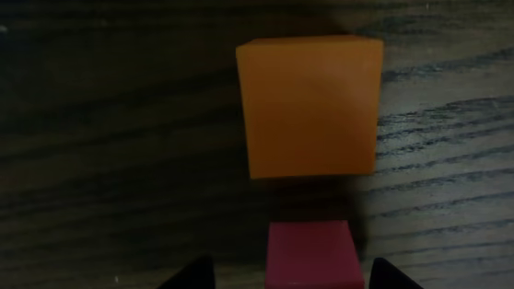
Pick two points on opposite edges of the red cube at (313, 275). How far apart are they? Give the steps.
Actual size ≈ 2.5 cm
Edges: (265, 275), (362, 275)
Size in the image = 362 - 265 = 97 px
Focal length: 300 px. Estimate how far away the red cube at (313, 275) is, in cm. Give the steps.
Distance from the camera = focal length * actual size / size in the image = 300 * 2.5 / 97 = 7.7 cm
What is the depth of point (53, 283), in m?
0.109
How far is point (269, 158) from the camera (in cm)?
6.1
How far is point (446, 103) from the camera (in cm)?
8.3
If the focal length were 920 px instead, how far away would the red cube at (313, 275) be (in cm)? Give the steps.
Distance from the camera = focal length * actual size / size in the image = 920 * 2.5 / 97 = 23.7 cm
